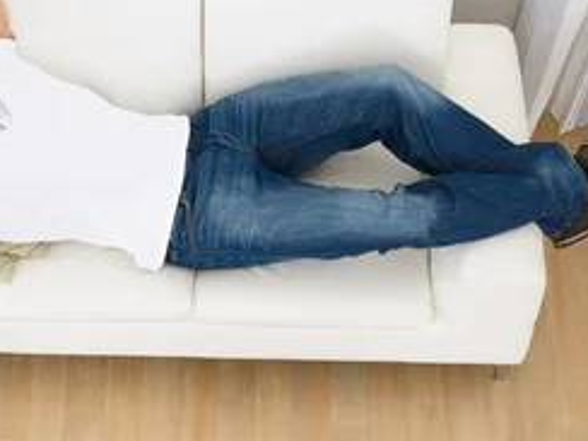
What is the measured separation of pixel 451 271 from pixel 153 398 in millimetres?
748

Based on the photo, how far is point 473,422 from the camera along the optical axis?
96.8 inches

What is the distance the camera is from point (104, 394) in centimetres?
245

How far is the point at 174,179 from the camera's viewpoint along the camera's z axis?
7.22 feet

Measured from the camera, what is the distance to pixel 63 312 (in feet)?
7.23

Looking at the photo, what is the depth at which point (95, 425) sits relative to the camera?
7.88 ft

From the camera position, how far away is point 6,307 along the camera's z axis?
2199mm

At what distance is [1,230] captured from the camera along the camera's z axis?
6.87 ft

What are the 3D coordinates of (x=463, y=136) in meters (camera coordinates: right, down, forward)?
(0.34, -0.17, 2.25)

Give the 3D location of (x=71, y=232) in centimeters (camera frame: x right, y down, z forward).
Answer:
(-45, 2, 216)

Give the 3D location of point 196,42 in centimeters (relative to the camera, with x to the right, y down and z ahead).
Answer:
(-21, -38, 233)

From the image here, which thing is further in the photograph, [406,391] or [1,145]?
[406,391]

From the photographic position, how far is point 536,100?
2750 millimetres

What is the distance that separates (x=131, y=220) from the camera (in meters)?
2.16

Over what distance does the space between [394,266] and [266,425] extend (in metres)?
0.47

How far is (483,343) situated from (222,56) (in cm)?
82

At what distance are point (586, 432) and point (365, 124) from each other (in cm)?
85

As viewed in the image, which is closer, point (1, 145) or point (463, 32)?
point (1, 145)

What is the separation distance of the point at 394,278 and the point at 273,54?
0.54m

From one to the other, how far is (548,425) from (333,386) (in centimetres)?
48
